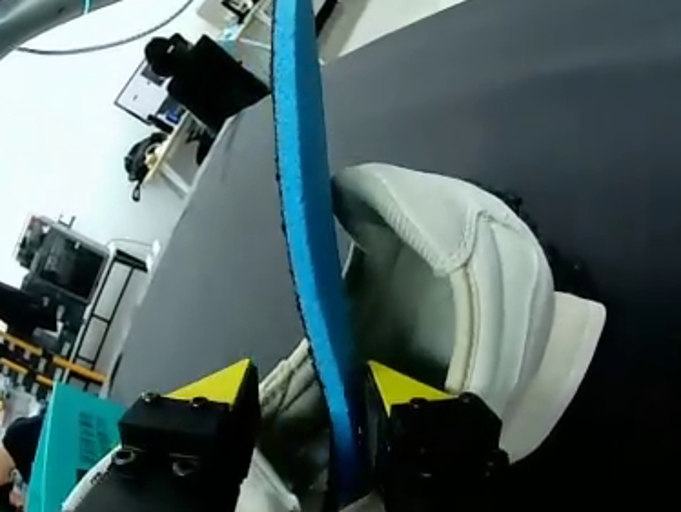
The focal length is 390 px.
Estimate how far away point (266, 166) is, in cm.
54.8
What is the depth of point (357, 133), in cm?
37.9
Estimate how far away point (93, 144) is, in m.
2.58
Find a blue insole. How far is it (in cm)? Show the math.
Location: (310, 210)
Edges: (287, 245), (335, 238)
Apparent size = √((335 − 287)² + (245 − 238)²) = 49 px
Real size ≈ 1.3 cm
Depth = focal length × real size / apparent size = 390 × 1.3 / 49 = 10.3 cm
